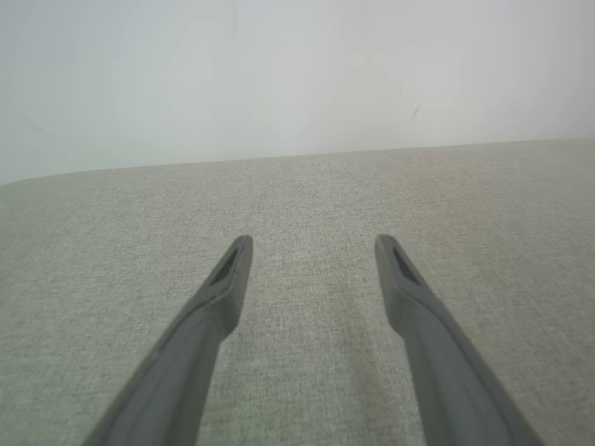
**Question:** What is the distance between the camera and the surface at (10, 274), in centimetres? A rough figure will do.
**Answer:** The surface at (10, 274) sits about 19 centimetres away.

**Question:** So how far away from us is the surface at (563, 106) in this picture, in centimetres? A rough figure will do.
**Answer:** Looks like 50 centimetres.

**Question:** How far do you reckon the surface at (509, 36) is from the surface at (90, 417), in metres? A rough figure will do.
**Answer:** About 0.63 metres apart.

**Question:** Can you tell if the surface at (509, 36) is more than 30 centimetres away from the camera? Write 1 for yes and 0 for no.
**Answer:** 1

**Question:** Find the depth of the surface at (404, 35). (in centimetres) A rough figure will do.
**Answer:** Around 43 centimetres.

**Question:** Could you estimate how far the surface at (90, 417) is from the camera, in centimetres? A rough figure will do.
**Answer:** The surface at (90, 417) sits about 12 centimetres away.

